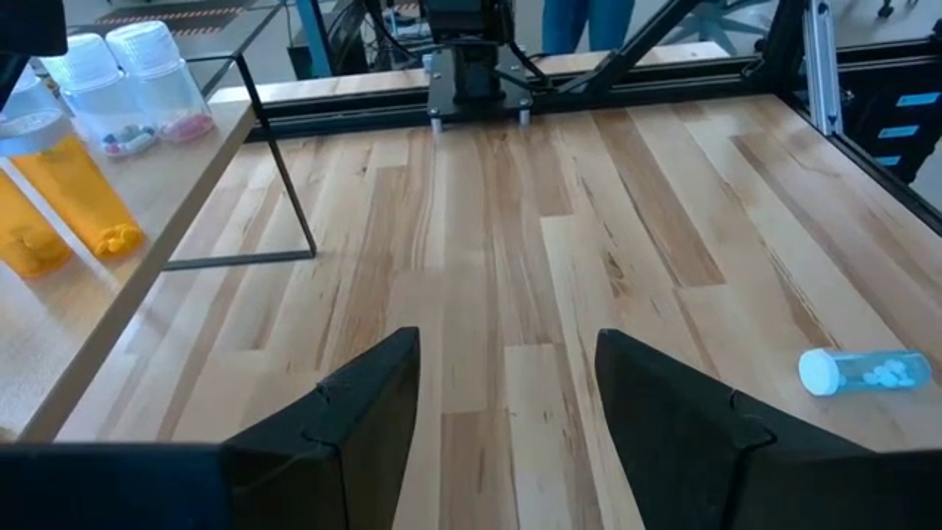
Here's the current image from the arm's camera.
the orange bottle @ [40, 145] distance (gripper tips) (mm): 200
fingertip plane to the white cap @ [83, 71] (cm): 18.2
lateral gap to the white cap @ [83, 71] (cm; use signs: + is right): -22.4
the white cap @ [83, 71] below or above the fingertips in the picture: above
